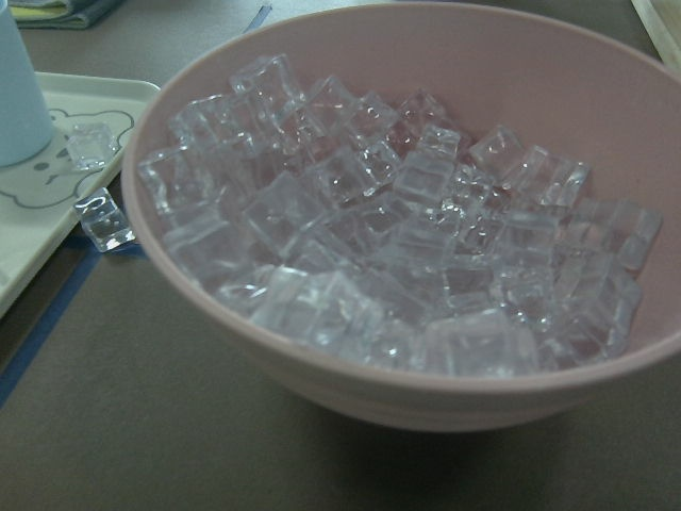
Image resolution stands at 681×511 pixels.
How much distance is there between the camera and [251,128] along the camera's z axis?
0.212 m

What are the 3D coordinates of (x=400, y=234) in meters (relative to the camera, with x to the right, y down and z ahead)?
(0.025, -0.010, 0.212)

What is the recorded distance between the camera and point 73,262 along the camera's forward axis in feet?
0.846

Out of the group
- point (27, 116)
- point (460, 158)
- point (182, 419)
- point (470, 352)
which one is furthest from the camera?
point (27, 116)

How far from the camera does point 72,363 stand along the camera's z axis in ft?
0.713

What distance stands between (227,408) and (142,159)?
10.4cm

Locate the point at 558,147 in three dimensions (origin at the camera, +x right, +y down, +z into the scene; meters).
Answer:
(0.102, -0.052, 0.232)

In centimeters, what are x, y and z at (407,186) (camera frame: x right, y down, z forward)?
(2.9, -3.2, 22.1)

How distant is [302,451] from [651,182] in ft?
0.563

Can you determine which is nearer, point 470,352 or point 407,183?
point 470,352

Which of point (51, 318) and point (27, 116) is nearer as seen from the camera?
point (51, 318)

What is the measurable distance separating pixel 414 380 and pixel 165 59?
39.2 centimetres

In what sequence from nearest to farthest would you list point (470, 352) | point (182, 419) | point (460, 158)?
point (470, 352)
point (182, 419)
point (460, 158)

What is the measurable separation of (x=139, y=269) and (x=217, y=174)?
9.6cm

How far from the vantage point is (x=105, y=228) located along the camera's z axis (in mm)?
270

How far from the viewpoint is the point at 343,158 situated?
0.735 feet

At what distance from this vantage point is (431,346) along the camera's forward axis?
0.127 metres

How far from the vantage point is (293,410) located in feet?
0.656

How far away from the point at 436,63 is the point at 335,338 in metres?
0.175

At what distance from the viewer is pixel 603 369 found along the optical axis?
100 mm

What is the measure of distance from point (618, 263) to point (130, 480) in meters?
0.198

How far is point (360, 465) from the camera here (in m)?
0.185

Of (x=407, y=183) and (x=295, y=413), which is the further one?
(x=407, y=183)
